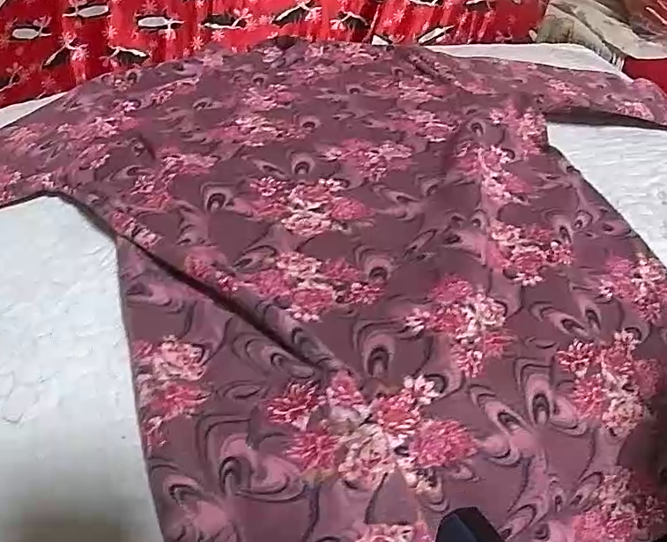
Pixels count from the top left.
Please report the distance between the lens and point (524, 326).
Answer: 23.8 cm
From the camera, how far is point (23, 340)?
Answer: 24.7 cm
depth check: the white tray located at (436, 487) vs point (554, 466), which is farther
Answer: Not in the image
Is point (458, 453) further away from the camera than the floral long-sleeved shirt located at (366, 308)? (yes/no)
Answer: No
